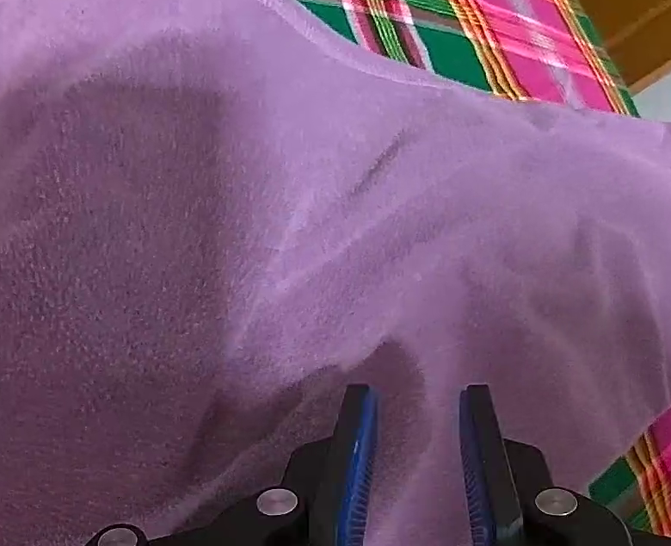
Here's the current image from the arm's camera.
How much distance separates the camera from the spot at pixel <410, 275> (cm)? Roughly 14.7 cm.
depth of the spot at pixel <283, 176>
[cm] Its depth is about 13.5 cm.
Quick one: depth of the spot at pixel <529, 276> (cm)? Estimated at 16.4 cm.
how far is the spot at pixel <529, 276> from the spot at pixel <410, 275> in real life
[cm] It's about 4.5 cm.
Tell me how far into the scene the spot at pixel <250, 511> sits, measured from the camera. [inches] Somewhere near 3.1 in.
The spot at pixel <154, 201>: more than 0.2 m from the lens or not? No
